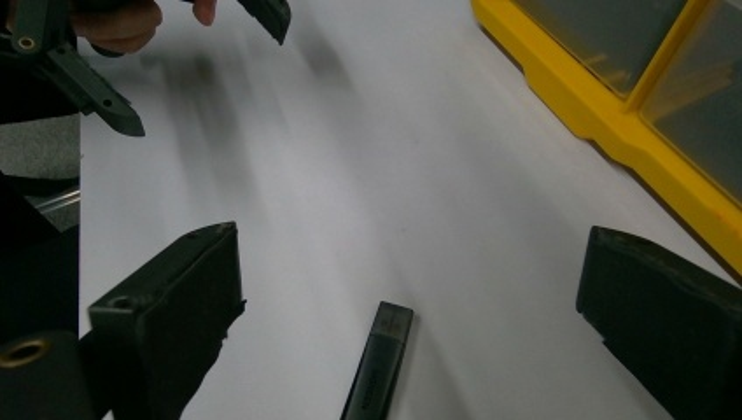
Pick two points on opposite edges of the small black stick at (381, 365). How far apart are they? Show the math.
Real size ≈ 1.6 cm
Edge pixels: (362, 359), (398, 371)
Size in pixels = √((398 - 362)² + (371 - 359)²) = 38 px
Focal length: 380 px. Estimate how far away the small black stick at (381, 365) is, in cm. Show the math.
Distance from the camera = focal length · real size / size in pixels = 380 · 1.6 / 38 = 16.0 cm
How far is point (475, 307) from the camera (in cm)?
17.6
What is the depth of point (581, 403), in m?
0.152
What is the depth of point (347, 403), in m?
0.155
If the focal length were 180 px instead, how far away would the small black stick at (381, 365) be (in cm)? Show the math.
Distance from the camera = focal length · real size / size in pixels = 180 · 1.6 / 38 = 7.6 cm
